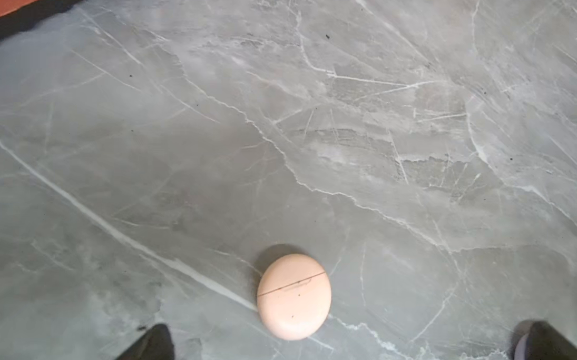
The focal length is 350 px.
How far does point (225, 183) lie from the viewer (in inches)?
10.74

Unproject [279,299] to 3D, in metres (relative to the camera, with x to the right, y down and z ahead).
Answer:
(-0.004, 0.071, 0.240)

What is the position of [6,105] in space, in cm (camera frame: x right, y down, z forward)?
(-17.6, -4.6, 25.7)

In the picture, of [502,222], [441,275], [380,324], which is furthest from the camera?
[502,222]

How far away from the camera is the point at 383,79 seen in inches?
13.08

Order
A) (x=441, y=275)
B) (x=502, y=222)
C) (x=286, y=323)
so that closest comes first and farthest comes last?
(x=286, y=323)
(x=441, y=275)
(x=502, y=222)

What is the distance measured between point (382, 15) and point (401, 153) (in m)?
0.149

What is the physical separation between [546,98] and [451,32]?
0.143m

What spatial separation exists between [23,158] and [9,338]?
9.6 centimetres

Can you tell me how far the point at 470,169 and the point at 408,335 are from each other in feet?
0.516

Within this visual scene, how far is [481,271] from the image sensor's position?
0.297 m

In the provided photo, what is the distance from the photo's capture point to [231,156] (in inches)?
11.00

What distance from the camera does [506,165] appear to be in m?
0.337

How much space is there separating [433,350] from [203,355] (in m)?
0.166

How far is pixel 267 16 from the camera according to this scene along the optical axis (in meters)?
0.322

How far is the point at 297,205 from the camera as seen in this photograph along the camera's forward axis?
0.918 feet

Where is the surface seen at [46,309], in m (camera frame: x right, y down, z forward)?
(-0.132, 0.066, 0.233)

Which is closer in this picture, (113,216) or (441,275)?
(113,216)

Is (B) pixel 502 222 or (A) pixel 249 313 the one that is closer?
(A) pixel 249 313

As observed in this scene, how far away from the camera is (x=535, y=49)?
0.405 meters

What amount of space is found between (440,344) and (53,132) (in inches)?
12.13

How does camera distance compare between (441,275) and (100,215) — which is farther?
(441,275)

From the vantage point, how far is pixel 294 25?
32.6 cm
